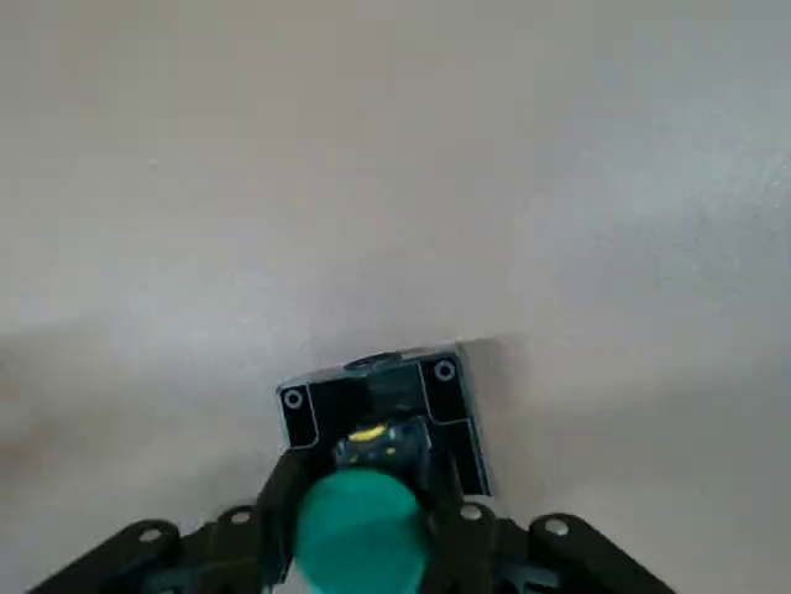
1. how should the end effector move to reach the black block seen at [460, 434], relative to itself
Roughly is fine.
3 centimeters to the right, 1 centimeter up and 1 centimeter forward.
